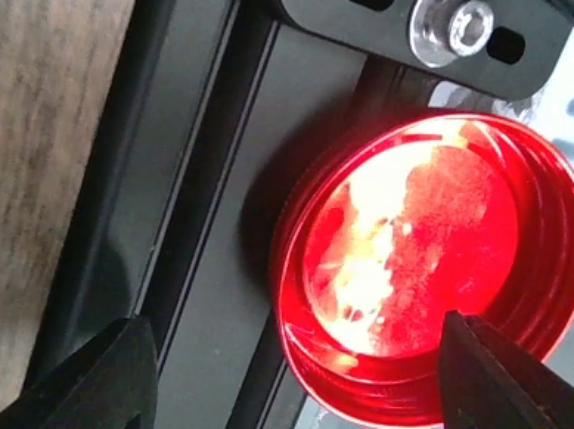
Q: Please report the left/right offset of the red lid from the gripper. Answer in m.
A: From here, 0.033 m to the right.
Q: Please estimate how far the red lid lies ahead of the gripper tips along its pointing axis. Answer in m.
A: Around 0.031 m to go.
